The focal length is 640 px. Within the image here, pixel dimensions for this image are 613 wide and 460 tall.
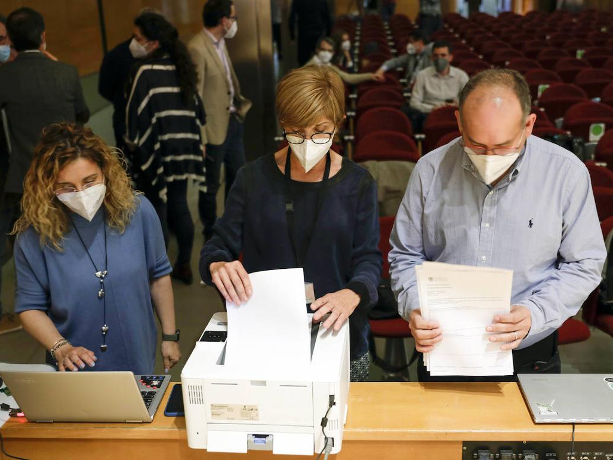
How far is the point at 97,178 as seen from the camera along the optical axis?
1.91 m

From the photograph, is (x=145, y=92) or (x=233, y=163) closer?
(x=145, y=92)

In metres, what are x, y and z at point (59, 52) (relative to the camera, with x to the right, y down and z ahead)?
(-2.34, -1.68, 6.12)

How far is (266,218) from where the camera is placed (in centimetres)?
182

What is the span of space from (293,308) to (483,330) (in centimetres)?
46

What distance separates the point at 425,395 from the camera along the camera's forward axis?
1716 millimetres

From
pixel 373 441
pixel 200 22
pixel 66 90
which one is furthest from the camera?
pixel 200 22

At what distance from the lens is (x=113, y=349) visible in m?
2.03

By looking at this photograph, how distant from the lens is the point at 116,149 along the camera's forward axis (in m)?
2.14

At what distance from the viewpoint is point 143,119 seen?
13.1 feet

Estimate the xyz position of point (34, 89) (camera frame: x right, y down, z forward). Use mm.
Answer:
(-1495, -771, 3567)

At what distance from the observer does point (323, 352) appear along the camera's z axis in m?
1.43

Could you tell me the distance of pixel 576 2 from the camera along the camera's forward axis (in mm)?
19991

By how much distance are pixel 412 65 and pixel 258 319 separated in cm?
706

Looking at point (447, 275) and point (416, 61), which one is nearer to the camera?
point (447, 275)

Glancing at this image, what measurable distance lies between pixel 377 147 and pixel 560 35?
944 cm

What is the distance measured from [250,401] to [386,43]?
1145 cm

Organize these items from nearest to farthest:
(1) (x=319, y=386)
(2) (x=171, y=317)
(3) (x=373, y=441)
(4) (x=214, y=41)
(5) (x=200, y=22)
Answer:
(1) (x=319, y=386)
(3) (x=373, y=441)
(2) (x=171, y=317)
(4) (x=214, y=41)
(5) (x=200, y=22)

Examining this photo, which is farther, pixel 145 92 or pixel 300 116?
pixel 145 92

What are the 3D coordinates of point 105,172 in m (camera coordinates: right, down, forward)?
(-0.60, -0.17, 1.93)

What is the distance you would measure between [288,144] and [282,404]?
753mm

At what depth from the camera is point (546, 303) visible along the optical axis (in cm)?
160

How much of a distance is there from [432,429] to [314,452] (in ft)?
1.11
